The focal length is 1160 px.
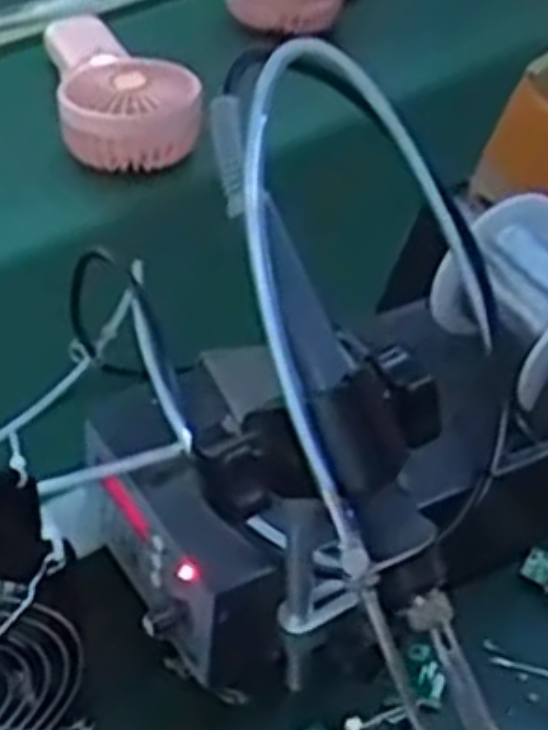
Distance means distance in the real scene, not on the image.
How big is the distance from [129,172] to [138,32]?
0.781ft

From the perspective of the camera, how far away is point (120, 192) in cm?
75.2

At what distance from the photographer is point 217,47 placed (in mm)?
940

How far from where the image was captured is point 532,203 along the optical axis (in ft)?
1.598

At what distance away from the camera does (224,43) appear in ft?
3.075

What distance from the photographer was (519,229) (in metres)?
0.484

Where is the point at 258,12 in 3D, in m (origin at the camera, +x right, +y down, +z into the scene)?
(-0.014, -0.255, 0.920)

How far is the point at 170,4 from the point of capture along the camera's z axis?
92.9cm

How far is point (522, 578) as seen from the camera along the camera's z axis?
0.520 metres

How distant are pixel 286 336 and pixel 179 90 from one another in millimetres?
481

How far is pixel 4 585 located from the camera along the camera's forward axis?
37.0 centimetres

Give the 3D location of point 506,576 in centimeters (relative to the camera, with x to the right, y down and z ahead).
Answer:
(10.4, 9.5, 52.3)

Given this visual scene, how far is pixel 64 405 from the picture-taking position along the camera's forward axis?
59.2cm

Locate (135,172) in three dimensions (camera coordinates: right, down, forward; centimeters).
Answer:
(-8.8, -11.8, 75.3)

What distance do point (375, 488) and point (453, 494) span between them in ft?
0.449
